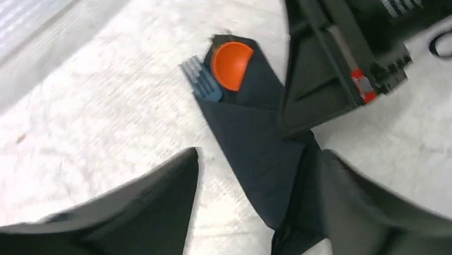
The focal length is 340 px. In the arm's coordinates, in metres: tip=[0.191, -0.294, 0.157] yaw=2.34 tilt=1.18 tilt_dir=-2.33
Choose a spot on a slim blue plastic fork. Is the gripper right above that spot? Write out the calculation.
Slim blue plastic fork: at (206, 88)
Where the gripper would land: (281, 181)
Offset right in the picture ≈ -0.071 m
Offset up in the picture ≈ 0.086 m
Picture right, in the arm's axes = (cos(yaw), sin(yaw)) = (cos(2.34), sin(2.34)) = (-0.696, 0.718)
Picture up, in the arm's axes = (-sin(yaw), cos(yaw)) = (-0.718, -0.696)
Move = offset right × picture right + offset up × picture up = -0.071 × (-0.696, 0.718) + 0.086 × (-0.718, -0.696) = (-0.012, -0.111) m
Goal = tip + move = (0.191, -0.294) + (-0.012, -0.111) = (0.179, -0.405) m
Length of the move = √((-0.012)² + (-0.111)²) = 0.112 m
Lined up (within 0.02 m)? 0.112 ≥ 0.02, so no
